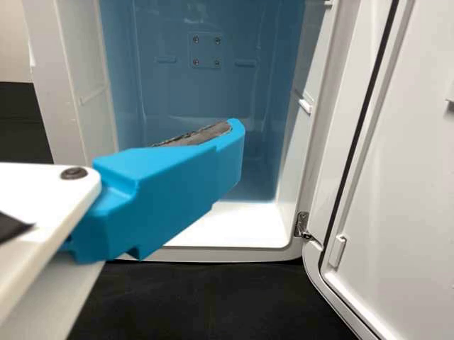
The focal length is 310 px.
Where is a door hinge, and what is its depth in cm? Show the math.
Position in the image: (301, 231)
Edge pixels: (303, 212), (303, 237)
Size in the image = 237 − 212 = 25 px
Real size ≈ 2.6 cm
Distance = focal length × real size ÷ size in the image = 310 × 2.6 ÷ 25 = 32.2 cm
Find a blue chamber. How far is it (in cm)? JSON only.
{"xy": [193, 65], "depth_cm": 44.3}
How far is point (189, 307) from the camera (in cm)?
31.1
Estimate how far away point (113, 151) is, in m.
0.354
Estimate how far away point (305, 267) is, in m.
0.340
